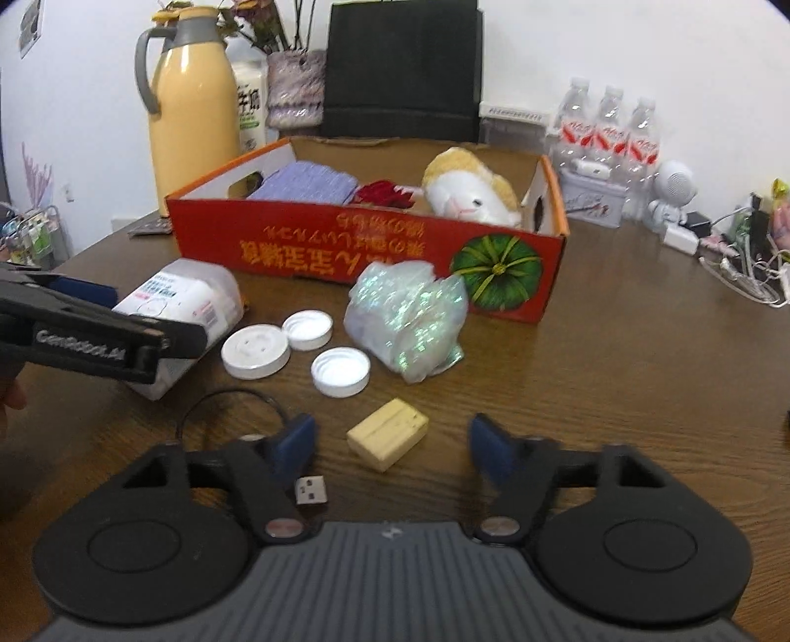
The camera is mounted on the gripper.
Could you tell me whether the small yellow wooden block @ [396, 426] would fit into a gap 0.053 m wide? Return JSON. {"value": true}
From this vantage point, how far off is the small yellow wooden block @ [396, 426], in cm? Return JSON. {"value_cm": 15.7}
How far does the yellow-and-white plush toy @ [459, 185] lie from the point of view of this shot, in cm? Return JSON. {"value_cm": 27.1}
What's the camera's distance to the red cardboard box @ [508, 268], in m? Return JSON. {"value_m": 0.220}
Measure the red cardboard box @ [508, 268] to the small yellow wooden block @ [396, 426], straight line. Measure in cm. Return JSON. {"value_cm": 12.5}
